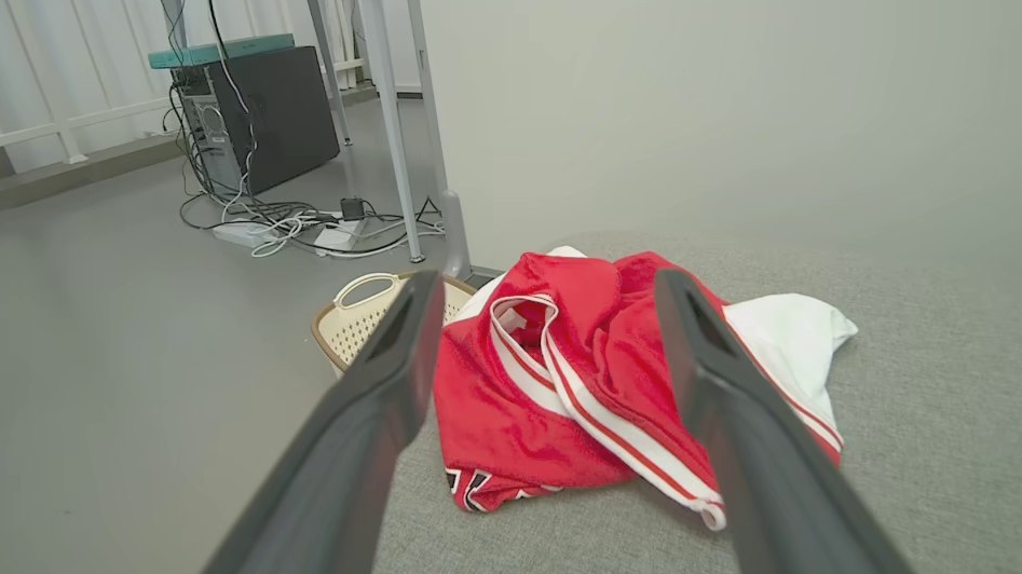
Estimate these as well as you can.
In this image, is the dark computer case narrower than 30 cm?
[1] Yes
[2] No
[2] No
